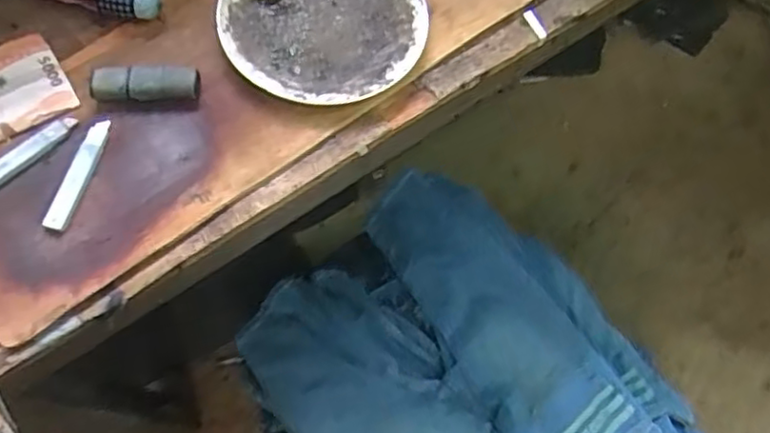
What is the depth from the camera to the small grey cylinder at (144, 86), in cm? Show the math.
Opposite edges: (89, 83), (200, 83)
True size across the view ~ 8.9 cm
Size in the image = 200 - 89 = 111 px
Focal length ~ 670 px
Depth = focal length * true size / size in the image = 670 * 8.9 / 111 = 53.7 cm
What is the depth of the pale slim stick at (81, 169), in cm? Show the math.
Opposite edges: (107, 119), (51, 231)
True size across the view ~ 9.0 cm
Size in the image = sqrt((107 - 51)**2 + (231 - 119)**2) = 125 px
Depth = focal length * true size / size in the image = 670 * 9.0 / 125 = 48.2 cm
